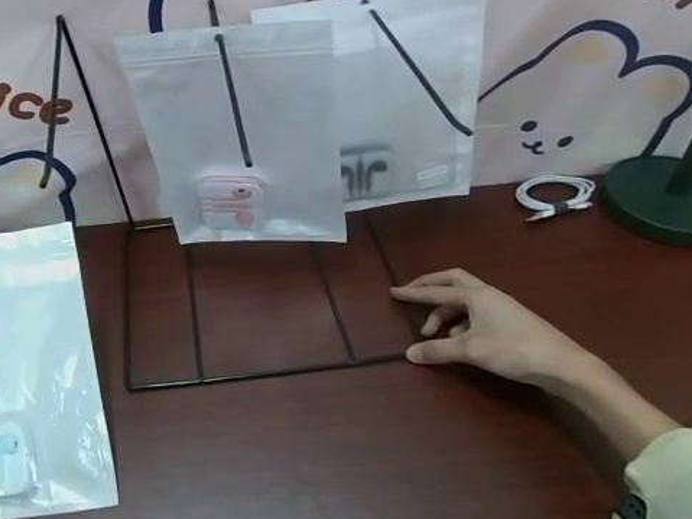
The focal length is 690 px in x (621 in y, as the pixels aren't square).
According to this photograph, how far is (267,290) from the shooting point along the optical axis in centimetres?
65.9

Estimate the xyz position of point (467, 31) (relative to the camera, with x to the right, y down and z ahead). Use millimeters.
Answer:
(90, -190, 527)

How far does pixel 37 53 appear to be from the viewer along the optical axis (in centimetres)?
49.4

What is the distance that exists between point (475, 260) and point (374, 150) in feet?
0.56

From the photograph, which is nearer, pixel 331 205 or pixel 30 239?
pixel 30 239

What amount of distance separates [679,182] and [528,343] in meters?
0.32

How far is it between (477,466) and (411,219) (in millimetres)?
279

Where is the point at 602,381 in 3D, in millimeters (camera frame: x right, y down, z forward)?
(168, 89, 521)

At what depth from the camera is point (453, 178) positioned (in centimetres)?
64.6

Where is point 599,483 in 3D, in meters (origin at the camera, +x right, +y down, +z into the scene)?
(0.172, 0.172, 0.549)

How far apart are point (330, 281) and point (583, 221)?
0.26 meters

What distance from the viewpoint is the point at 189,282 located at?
2.163ft

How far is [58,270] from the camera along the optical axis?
0.51 metres

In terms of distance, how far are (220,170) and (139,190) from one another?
0.526 ft

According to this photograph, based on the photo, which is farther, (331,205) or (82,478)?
(331,205)

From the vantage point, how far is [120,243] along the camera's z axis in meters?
0.68

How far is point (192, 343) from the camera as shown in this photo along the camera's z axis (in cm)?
61.0

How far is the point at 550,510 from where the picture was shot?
544mm

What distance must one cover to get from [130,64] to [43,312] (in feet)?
0.72

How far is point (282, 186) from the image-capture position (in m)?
0.59
